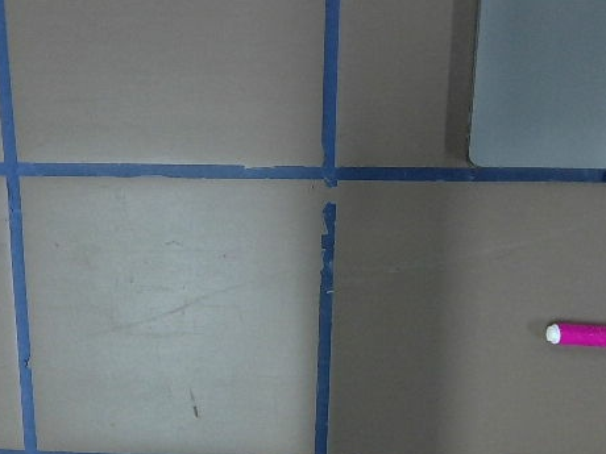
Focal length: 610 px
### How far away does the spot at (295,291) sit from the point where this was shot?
47.5 centimeters.

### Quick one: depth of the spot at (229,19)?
44.1 centimeters.

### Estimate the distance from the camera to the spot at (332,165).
46.0 centimeters.

